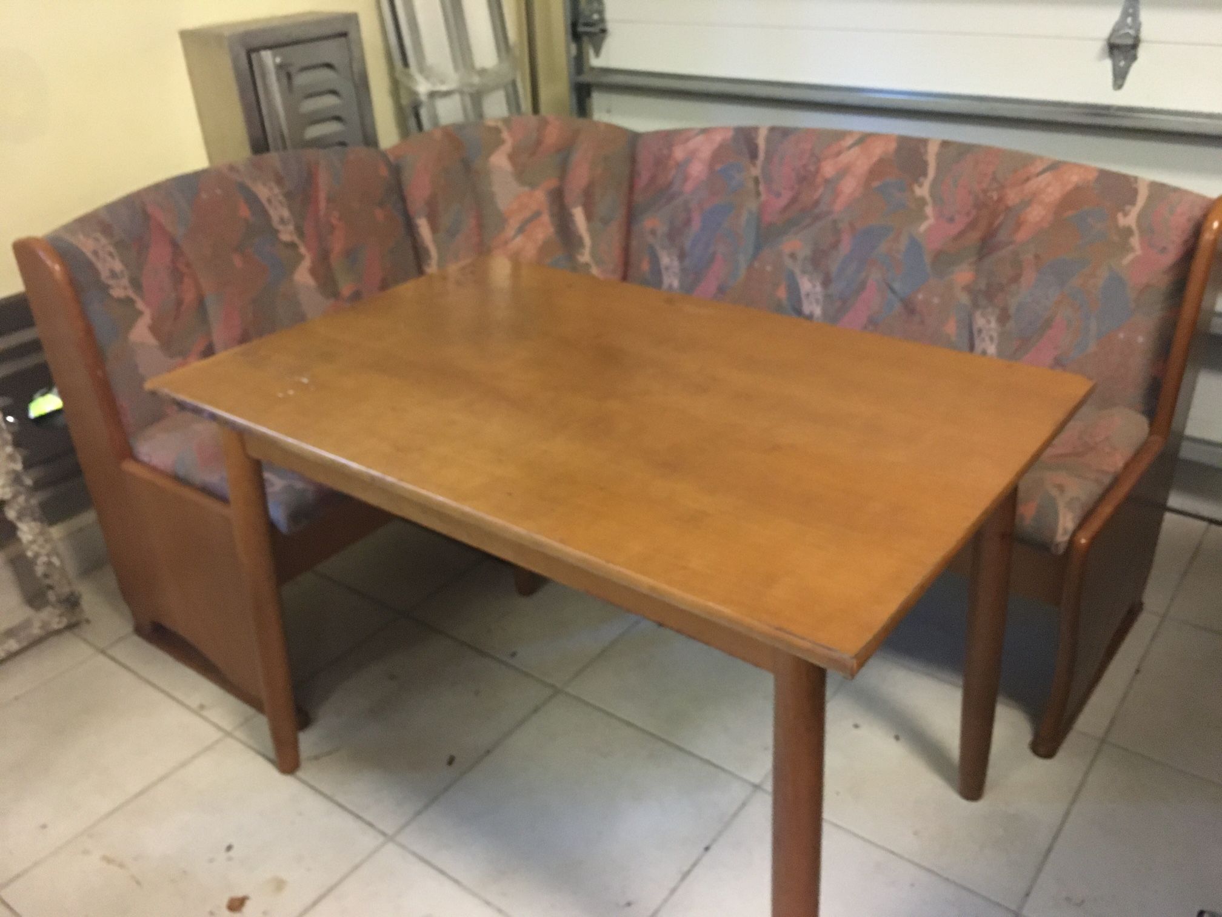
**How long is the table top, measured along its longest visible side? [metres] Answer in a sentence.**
Taking its longest dimension, the table top measures about 1.25m.

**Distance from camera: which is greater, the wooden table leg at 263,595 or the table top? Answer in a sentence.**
Comparing the table top and the wooden table leg at 263,595, the more distant object is the wooden table leg.

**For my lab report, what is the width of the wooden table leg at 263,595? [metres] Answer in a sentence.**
A grasp on the wooden table leg at 263,595 requires a jaw opening of about 0.05m.

